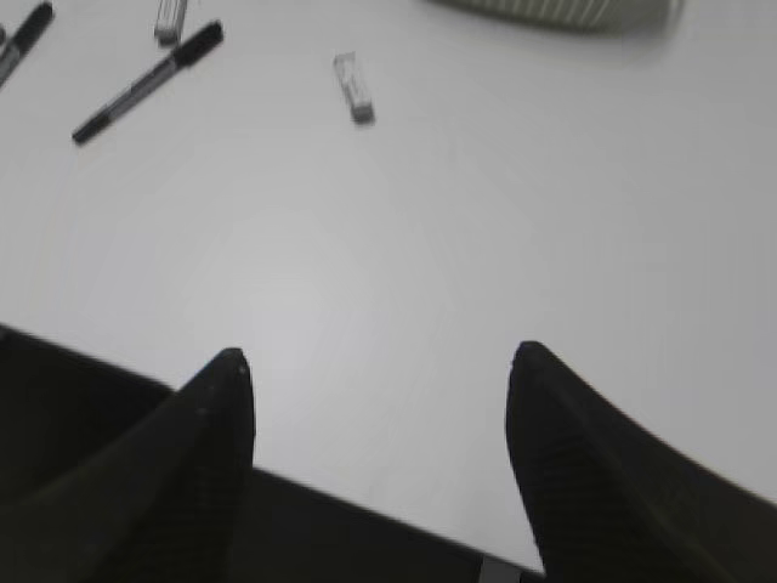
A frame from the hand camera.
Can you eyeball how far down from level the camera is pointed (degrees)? 65 deg
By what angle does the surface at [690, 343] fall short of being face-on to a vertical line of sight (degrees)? 0 deg
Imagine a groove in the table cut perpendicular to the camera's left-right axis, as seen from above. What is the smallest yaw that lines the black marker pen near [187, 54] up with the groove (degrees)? 37 deg
